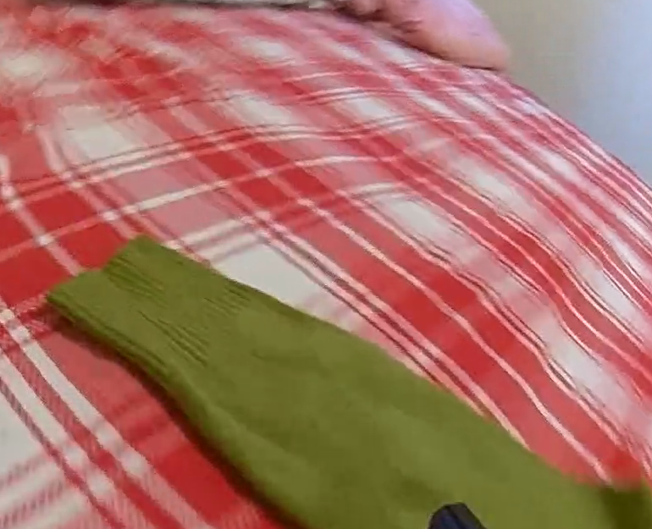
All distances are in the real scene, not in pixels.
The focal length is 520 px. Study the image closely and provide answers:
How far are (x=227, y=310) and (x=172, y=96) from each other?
25.5 centimetres

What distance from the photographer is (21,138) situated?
0.289 m

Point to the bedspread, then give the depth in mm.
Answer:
[53,205], 246 mm

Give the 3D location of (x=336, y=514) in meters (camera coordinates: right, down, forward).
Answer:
(0.006, 0.083, 0.160)

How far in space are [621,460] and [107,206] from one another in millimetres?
347

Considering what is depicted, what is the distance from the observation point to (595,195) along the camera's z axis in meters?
0.723

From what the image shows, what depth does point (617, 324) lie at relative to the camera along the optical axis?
16.59 inches

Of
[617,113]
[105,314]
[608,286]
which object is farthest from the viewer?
[617,113]

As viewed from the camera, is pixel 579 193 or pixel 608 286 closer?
pixel 608 286

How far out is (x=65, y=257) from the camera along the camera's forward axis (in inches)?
8.63

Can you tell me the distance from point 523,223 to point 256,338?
352mm

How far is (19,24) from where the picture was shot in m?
0.458

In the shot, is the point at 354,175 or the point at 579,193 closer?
the point at 354,175

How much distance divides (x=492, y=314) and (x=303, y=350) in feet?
0.523

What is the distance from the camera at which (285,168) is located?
1.197ft

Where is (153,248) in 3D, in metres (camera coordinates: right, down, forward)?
(-0.081, -0.009, 0.236)

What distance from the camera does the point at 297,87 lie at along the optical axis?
0.532 metres

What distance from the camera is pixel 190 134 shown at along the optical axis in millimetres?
358
